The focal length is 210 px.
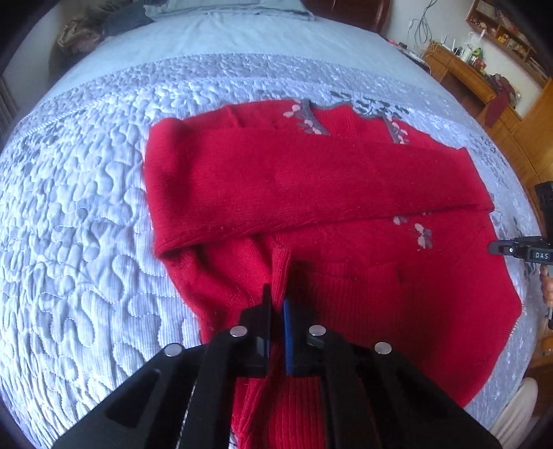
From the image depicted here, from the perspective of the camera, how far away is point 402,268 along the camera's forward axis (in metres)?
0.16

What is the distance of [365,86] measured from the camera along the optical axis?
348mm

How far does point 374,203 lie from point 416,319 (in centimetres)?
10.8

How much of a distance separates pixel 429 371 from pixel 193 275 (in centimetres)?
21.1

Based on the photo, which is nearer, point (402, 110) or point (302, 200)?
point (302, 200)

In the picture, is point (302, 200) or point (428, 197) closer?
point (302, 200)

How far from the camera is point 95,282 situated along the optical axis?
111mm

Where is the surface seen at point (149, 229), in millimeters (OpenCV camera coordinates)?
(-98, -5, 143)

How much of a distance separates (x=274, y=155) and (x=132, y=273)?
150 mm

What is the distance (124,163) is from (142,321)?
15.1 cm

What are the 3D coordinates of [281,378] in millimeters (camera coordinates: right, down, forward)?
(3, 82, 102)

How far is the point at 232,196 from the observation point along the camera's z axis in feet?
0.50

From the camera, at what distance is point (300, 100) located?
24.7 centimetres

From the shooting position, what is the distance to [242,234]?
0.471 ft

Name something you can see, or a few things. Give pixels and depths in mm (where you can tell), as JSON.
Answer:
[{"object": "blue pillow", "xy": [227, 8]}, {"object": "bed", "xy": [86, 214]}, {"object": "red knitted sweater", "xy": [311, 180], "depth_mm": 172}]

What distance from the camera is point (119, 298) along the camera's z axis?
0.11 meters

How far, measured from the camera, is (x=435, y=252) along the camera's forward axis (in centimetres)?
16.7

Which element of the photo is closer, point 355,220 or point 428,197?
point 355,220
